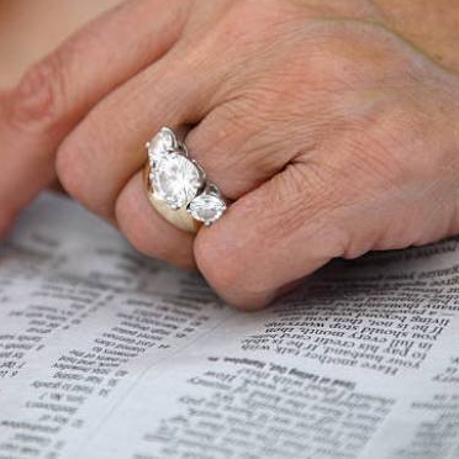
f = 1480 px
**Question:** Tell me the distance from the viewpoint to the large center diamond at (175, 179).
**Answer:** Roughly 11.5in.

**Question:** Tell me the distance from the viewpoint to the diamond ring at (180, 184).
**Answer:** Roughly 11.5in.

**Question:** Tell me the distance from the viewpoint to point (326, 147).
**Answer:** Roughly 11.2in.

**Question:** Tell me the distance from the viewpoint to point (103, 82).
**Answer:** Roughly 12.2in.

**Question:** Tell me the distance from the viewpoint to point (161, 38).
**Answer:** Roughly 12.1in.

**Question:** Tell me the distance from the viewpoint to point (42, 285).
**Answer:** Roughly 12.7in.

